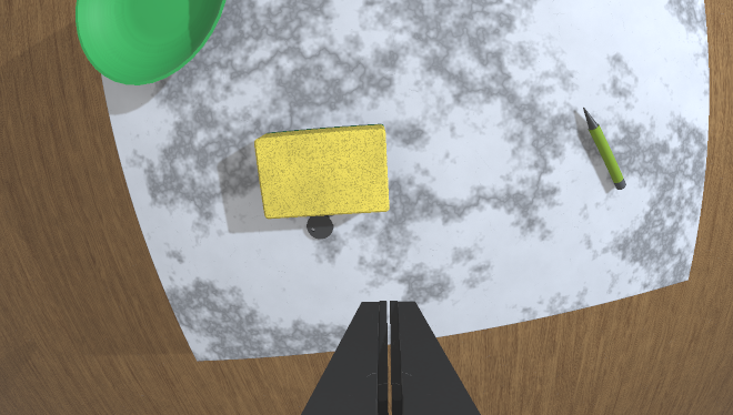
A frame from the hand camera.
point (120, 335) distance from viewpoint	1327 millimeters
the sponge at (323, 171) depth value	327 millimeters
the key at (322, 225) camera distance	379 millimeters
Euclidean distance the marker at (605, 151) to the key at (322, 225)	291 millimeters
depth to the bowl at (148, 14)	311 millimeters
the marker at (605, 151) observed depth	339 millimeters
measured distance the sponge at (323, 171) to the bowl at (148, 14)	236 millimeters
